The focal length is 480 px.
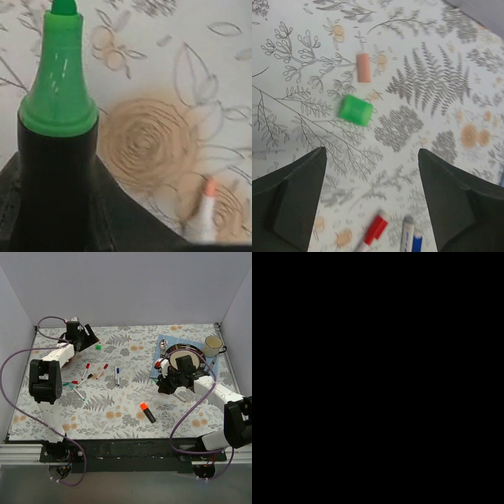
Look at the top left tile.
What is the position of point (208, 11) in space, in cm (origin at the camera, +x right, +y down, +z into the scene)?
(3.3, -4.6, 19.7)

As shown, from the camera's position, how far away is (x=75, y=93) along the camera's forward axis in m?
0.092

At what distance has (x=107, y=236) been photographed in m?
0.083

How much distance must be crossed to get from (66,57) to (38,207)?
0.033m

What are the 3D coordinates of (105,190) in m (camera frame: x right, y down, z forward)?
(-0.005, 0.014, 0.109)

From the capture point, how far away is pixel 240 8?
0.646 feet

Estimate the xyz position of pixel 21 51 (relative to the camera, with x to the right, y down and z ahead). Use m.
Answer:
(-0.044, -0.031, 0.199)

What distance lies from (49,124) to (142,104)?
113mm

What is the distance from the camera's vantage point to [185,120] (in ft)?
0.670

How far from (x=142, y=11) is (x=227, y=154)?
69mm

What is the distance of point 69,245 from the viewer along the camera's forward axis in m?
0.107

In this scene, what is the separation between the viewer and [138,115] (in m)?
0.204

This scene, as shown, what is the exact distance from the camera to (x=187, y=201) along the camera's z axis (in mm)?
210

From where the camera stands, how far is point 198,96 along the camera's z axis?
0.203 m

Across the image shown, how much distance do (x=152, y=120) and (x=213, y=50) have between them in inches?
1.48

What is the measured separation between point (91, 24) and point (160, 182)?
72mm

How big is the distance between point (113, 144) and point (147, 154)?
0.015 m

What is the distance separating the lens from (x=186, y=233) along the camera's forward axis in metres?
0.212
